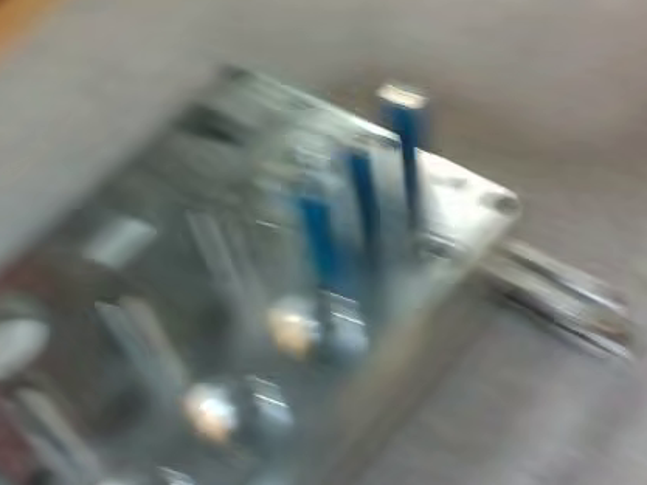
Locate a metal fixture with one point.
(172, 352)
Estimate the distance between the camera and the spot at (579, 350).
16.2 inches
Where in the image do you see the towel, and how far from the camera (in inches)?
Not in view
